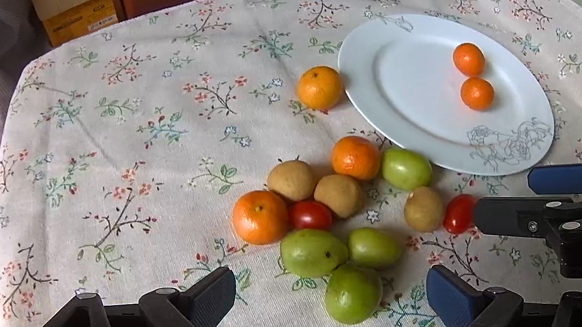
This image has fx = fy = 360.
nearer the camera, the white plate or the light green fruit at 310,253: light green fruit
